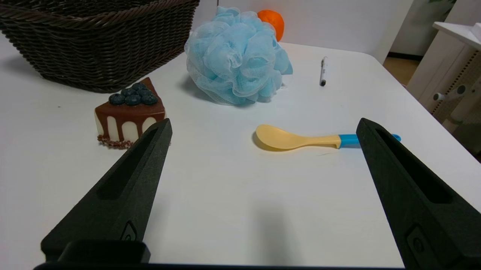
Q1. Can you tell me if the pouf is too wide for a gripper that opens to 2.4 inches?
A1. yep

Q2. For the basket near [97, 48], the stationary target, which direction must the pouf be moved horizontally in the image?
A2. left

